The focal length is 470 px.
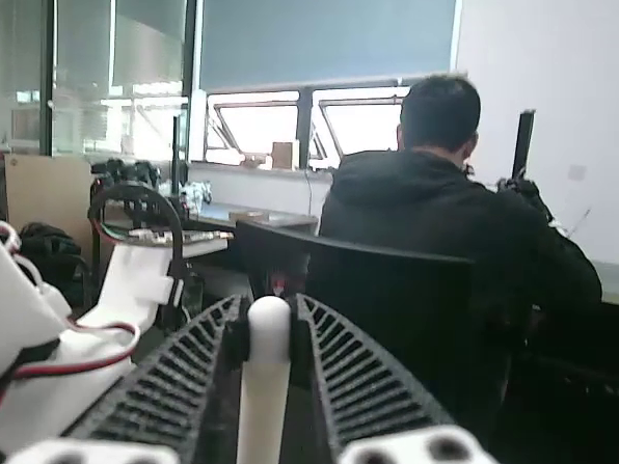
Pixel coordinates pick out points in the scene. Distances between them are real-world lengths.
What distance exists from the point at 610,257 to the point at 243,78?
7.633 feet

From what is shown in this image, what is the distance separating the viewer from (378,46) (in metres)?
2.532

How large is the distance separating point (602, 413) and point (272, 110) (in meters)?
2.356

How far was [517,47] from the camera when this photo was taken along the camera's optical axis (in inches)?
84.19

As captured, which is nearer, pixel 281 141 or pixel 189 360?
pixel 189 360

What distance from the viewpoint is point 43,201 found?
6.695 ft

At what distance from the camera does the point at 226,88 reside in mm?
3216

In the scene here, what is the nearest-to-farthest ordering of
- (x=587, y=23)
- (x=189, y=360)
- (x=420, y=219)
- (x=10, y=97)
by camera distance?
(x=189, y=360)
(x=420, y=219)
(x=587, y=23)
(x=10, y=97)

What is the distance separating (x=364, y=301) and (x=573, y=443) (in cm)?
90.9

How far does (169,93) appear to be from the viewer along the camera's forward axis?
3.362 m

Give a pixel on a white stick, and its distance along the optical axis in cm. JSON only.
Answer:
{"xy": [266, 396], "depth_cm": 13.2}

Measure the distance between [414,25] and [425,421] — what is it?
261.7 centimetres

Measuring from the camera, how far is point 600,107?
1953 millimetres

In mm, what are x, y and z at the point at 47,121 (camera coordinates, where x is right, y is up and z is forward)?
(-1611, 677, 2855)

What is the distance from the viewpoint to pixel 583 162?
78.51 inches

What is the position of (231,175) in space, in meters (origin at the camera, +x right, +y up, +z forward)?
(-0.511, 0.365, 3.040)

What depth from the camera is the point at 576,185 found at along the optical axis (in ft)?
6.586

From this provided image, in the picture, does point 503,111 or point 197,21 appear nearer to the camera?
point 503,111
